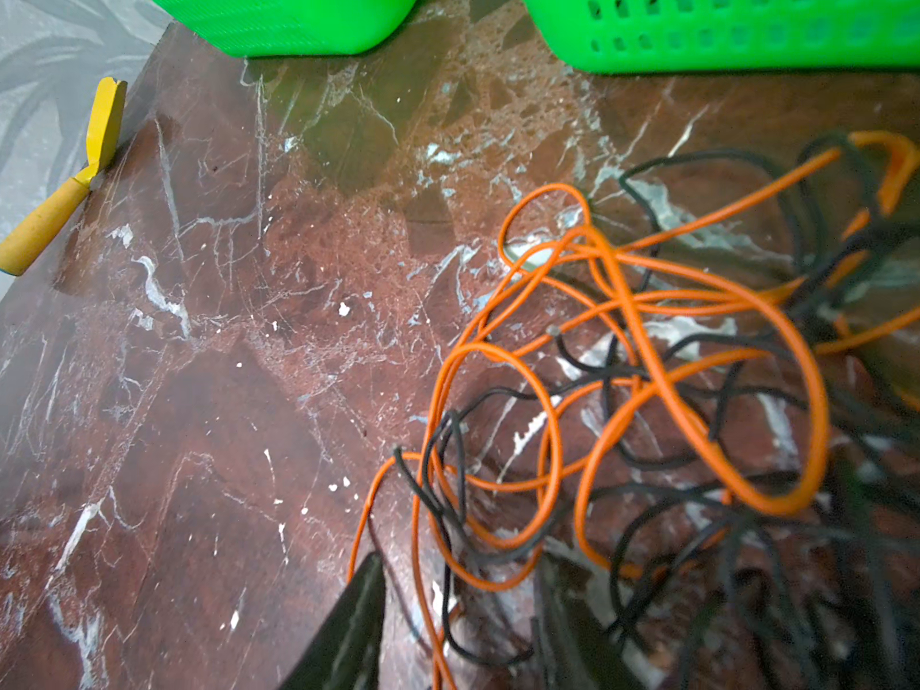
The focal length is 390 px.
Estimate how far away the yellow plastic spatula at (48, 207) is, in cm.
34.5
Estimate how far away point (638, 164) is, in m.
0.118
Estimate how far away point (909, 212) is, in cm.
8.5
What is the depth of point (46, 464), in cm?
25.3
